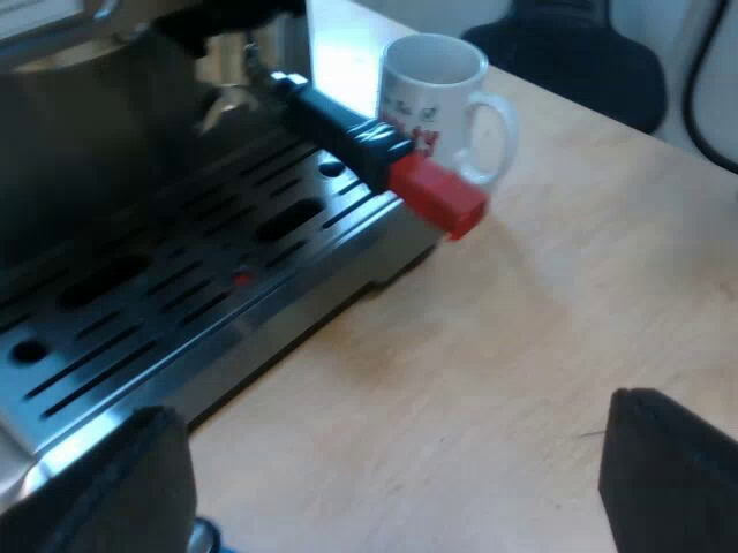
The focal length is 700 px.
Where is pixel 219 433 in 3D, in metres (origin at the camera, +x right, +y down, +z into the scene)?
(-0.090, 0.079, 0.397)

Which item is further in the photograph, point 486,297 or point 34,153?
point 486,297

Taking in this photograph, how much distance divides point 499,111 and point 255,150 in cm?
17.9

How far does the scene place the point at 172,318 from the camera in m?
0.380

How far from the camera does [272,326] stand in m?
0.396

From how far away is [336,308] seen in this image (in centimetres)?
47.2

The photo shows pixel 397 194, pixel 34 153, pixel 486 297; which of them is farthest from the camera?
pixel 486 297

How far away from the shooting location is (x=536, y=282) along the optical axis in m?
0.505

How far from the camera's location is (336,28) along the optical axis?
2.492ft

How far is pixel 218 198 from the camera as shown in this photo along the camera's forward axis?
0.455 m

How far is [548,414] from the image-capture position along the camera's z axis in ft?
1.392

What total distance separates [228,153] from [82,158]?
0.360ft

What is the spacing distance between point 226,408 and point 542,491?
185 mm

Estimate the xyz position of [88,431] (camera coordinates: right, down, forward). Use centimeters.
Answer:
(-13.6, 6.4, 32.9)

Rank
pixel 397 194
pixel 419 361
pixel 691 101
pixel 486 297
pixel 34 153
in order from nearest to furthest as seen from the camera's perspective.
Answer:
pixel 397 194 → pixel 34 153 → pixel 419 361 → pixel 486 297 → pixel 691 101

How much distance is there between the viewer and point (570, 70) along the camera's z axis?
1122mm

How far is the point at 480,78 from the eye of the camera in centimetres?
51.7

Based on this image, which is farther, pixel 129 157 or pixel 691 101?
pixel 691 101

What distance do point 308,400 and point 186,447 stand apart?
302 millimetres

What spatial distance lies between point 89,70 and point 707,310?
0.425m

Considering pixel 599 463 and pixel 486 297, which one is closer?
pixel 599 463

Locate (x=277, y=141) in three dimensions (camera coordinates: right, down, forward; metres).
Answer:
(-0.073, -0.110, 0.504)

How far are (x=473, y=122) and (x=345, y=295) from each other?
194 millimetres
